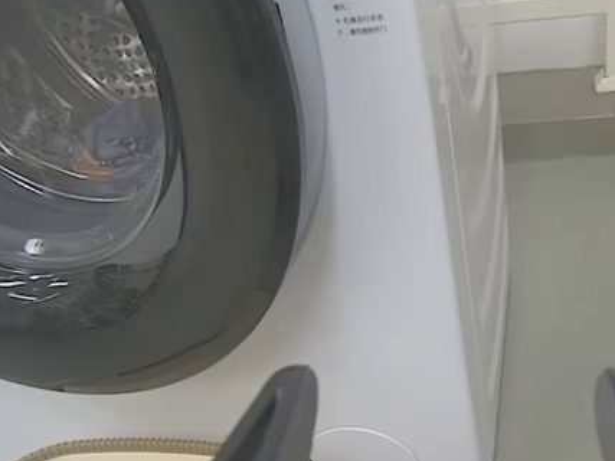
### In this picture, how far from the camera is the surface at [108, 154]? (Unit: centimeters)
59.7 centimeters.

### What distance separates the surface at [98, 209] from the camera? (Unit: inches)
23.3 inches.

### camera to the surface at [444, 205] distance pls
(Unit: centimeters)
46.9 centimeters.

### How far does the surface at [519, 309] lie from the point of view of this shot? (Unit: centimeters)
90.1 centimeters.

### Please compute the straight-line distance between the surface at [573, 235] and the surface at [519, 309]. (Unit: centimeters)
19.3 centimeters.

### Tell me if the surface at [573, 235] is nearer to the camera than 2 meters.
Yes.

